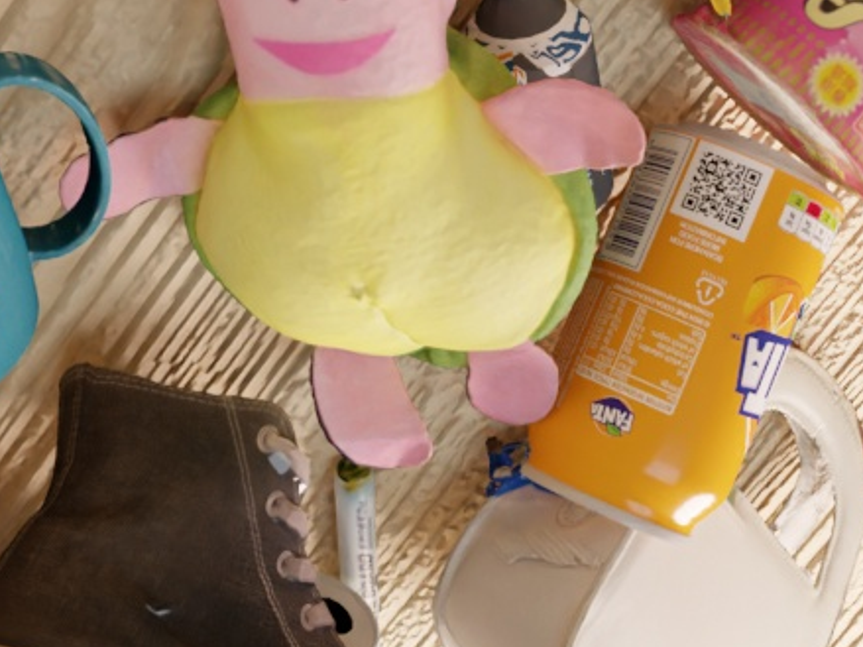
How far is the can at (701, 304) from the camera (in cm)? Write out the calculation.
Opposite edges: (760, 143), (607, 514)
True size ~ 14.8 cm
Apparent size = sqrt((760 - 607)**2 + (514 - 143)**2) = 401 px
Focal length ~ 1800 px
Depth = focal length * true size / apparent size = 1800 * 14.8 / 401 = 66.4 cm
